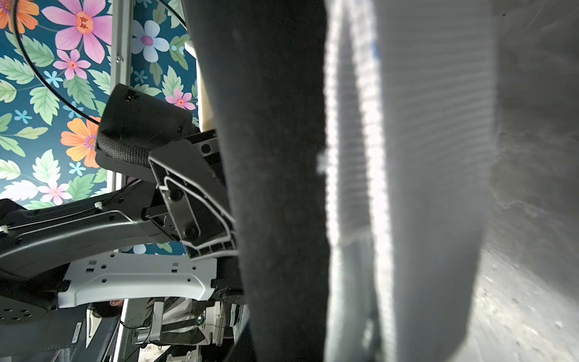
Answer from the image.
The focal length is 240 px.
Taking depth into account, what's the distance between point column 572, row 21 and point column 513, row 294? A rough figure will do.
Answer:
roughly 16 cm
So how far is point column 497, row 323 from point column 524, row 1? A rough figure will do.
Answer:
About 20 cm.
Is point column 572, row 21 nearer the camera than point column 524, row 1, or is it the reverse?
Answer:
It's point column 572, row 21.
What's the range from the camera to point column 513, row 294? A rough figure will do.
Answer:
Roughly 14 cm from the viewpoint.
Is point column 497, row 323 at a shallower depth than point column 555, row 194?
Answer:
no
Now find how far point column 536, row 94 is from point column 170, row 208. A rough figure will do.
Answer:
It's about 24 cm.
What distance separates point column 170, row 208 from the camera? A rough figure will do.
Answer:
I'd estimate 15 cm.
